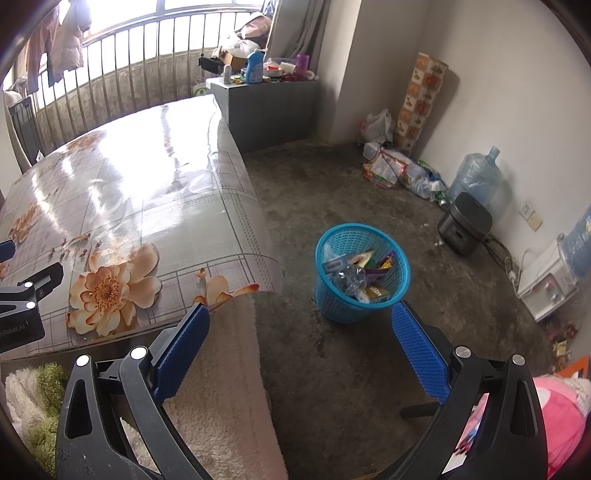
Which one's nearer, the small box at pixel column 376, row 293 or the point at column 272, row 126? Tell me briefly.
The small box at pixel column 376, row 293, it seems.
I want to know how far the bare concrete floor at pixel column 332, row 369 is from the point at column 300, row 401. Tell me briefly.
About 125mm apart.
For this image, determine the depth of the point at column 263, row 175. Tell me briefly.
Approximately 1027mm.
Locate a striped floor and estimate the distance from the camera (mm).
I can't see the striped floor here.
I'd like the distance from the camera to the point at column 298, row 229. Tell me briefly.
Roughly 842mm from the viewpoint.
